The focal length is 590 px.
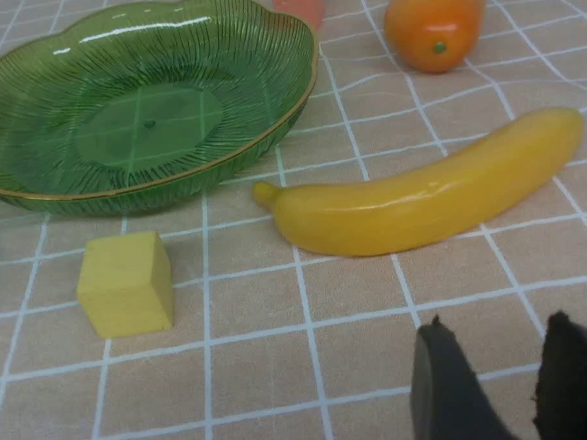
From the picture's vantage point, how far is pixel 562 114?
30.4 cm

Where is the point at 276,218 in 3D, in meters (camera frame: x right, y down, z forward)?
(-0.009, -0.001, 0.300)

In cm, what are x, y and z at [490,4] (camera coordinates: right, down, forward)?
(15.5, -17.0, 47.5)

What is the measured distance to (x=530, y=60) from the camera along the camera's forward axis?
1.335ft

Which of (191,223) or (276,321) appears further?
(191,223)

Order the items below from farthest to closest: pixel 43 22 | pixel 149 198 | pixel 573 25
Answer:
pixel 43 22 > pixel 573 25 > pixel 149 198

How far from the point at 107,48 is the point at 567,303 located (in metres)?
0.375

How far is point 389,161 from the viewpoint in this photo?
34.8 centimetres

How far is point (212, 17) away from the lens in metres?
0.451

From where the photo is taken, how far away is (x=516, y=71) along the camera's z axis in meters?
0.400

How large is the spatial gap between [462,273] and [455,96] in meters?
0.152

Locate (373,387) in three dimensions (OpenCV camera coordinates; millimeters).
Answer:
(33, 69, 245)

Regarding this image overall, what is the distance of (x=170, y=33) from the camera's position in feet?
1.512

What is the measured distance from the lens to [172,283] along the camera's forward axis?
30.0cm

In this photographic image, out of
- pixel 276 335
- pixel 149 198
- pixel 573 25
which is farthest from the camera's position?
pixel 573 25

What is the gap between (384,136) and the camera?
366mm

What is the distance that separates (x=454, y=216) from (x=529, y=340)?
0.066 metres

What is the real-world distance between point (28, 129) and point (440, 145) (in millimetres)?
287

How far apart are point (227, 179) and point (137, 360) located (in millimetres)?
129

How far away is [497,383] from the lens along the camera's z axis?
23.9 centimetres

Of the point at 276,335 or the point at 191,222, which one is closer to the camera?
the point at 276,335

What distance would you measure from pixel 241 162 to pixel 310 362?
0.396 ft

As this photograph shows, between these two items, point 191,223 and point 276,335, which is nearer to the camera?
point 276,335
